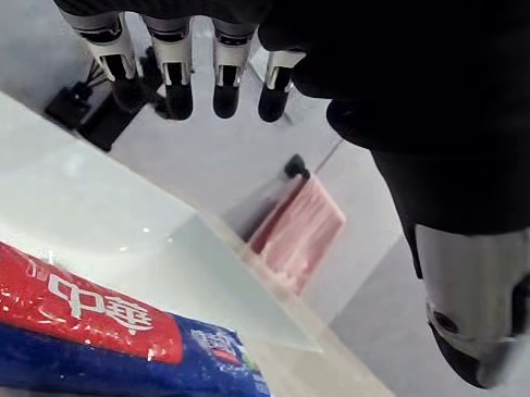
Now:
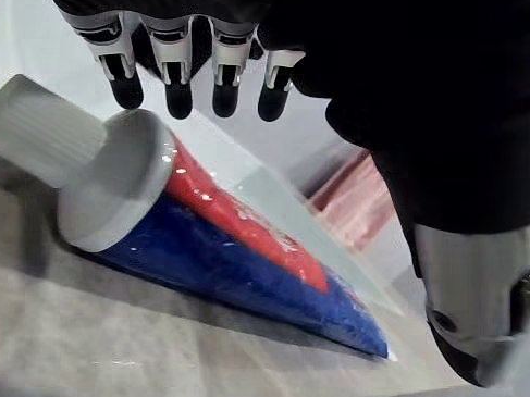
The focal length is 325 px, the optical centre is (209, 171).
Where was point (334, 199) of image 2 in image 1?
[272, 238]
